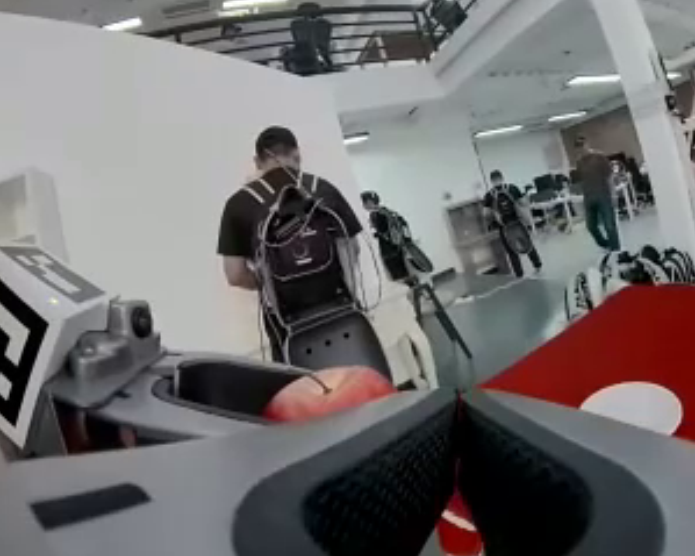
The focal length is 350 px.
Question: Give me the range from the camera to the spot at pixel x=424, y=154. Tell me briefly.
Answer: 5.11m, roughly.

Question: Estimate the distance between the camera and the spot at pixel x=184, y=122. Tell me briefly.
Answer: Estimated at 1.75m.

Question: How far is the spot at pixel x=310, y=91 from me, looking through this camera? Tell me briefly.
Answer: Around 2.07m.

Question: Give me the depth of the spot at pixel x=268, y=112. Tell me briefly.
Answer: Roughly 1.95m from the viewpoint.

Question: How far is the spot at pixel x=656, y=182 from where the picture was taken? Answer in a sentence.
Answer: The camera is 1.65m from the spot at pixel x=656, y=182.

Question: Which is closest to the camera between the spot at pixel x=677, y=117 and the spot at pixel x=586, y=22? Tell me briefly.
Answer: The spot at pixel x=677, y=117.

